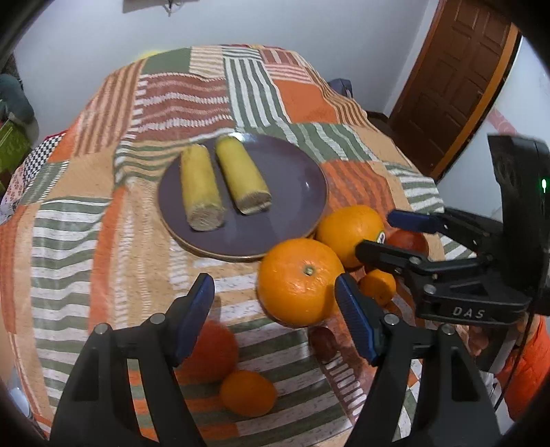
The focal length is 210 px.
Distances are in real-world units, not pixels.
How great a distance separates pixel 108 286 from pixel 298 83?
0.531 m

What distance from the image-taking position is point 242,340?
142 mm

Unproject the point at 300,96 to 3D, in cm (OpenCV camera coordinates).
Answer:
(5.4, -27.2, 40.0)

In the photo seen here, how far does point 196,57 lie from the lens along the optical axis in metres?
0.373

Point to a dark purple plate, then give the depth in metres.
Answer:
(296, 192), 0.242 metres

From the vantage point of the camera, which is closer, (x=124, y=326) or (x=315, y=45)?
(x=124, y=326)

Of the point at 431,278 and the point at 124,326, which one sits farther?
the point at 124,326

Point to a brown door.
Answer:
[454, 78]

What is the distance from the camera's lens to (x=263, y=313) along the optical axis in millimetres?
158

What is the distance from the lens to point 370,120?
179.9 cm

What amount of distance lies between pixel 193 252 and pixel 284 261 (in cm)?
9.1

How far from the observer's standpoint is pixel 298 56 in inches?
20.51

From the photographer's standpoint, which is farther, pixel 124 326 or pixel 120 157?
pixel 120 157

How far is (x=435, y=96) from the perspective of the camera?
121.8 cm

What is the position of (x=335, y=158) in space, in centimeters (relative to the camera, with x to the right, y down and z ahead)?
(8.7, -9.1, 29.0)

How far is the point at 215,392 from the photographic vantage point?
0.363 feet

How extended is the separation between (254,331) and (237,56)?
0.597 metres

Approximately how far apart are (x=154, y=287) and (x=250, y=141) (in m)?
0.219

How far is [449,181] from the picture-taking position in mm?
943
